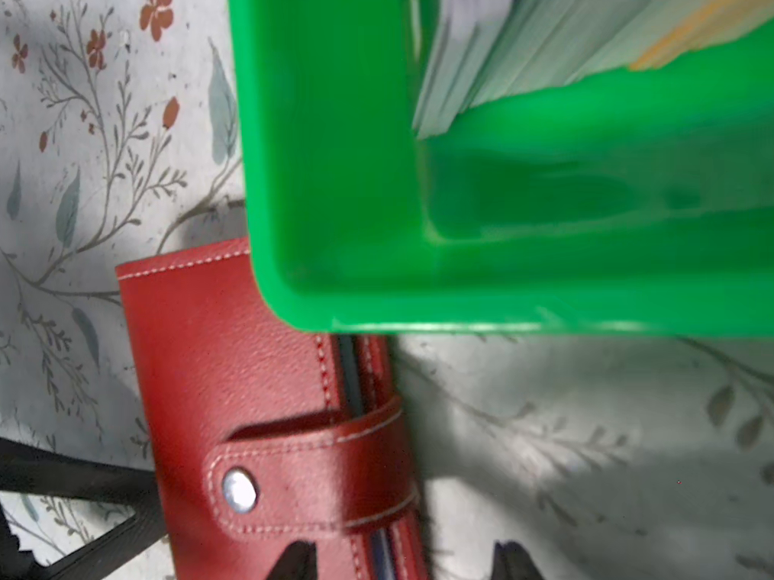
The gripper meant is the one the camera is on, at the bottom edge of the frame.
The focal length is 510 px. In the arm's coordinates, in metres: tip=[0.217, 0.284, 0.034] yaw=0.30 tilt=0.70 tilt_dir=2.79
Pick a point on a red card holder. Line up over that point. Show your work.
Red card holder: at (240, 378)
Going straight down, the gripper lands at: (458, 515)
Offset right in the image ≈ -0.045 m
Offset up in the image ≈ 0.027 m
Image right, in the arm's axes = (cos(yaw), sin(yaw)) = (cos(0.30), sin(0.30)) = (0.955, 0.296)
Image up, in the arm's axes = (-sin(yaw), cos(yaw)) = (-0.296, 0.955)
Move = offset right · image right + offset up · image up = -0.045 · (0.955, 0.296) + 0.027 · (-0.296, 0.955) = (-0.051, 0.012) m
Target = tip + move = (0.217, 0.284) + (-0.051, 0.012) = (0.166, 0.296) m
Length of the move = √((-0.051)² + 0.012²) = 0.052 m
Lined up before moving (within 0.02 m)? 0.052 ≥ 0.02, so no
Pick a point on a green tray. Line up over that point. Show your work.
Green tray: at (627, 201)
Going straight down, the gripper lands at: (458, 515)
Offset right in the image ≈ 0.034 m
Offset up in the image ≈ 0.064 m
Image right, in the arm's axes = (cos(yaw), sin(yaw)) = (cos(0.30), sin(0.30)) = (0.955, 0.296)
Image up, in the arm's axes = (-sin(yaw), cos(yaw)) = (-0.296, 0.955)
Move = offset right · image right + offset up · image up = 0.034 · (0.955, 0.296) + 0.064 · (-0.296, 0.955) = (0.014, 0.071) m
Target = tip + move = (0.217, 0.284) + (0.014, 0.071) = (0.231, 0.355) m
Length of the move = √(0.014² + 0.071²) = 0.072 m
Lined up before moving (within 0.02 m)? 0.072 ≥ 0.02, so no
